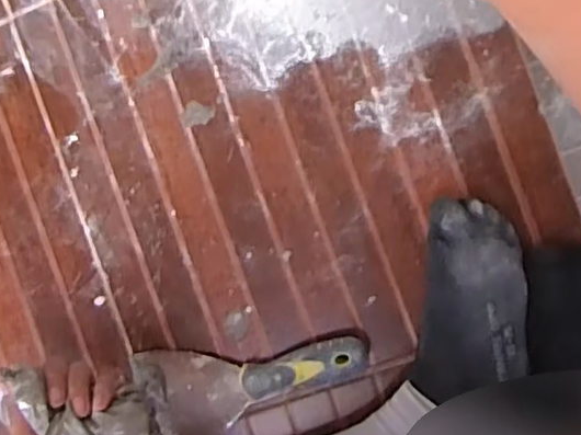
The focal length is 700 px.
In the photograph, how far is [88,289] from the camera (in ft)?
2.04

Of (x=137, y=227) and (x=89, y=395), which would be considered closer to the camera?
(x=89, y=395)

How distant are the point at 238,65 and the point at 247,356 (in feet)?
0.82

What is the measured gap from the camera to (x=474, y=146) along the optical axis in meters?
0.57

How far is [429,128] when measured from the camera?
22.74 inches

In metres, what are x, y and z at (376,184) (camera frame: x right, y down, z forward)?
(0.072, -0.027, 0.585)

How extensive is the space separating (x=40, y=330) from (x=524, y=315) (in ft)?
1.37

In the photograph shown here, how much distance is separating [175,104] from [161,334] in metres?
0.20

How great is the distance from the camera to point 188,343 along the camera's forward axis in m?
0.61

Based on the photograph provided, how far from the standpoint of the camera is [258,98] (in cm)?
59.7

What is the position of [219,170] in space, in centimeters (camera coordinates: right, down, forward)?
(-6.1, -4.1, 60.4)

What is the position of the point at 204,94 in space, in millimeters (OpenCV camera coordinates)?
(-74, -106, 604)

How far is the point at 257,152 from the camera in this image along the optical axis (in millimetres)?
598

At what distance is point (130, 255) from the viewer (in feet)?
2.02

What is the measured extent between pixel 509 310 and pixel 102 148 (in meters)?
0.37

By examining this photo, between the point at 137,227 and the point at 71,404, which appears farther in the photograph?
the point at 137,227

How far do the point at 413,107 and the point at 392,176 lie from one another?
5.9cm

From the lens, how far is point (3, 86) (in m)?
0.64

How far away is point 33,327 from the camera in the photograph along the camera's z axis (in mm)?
627
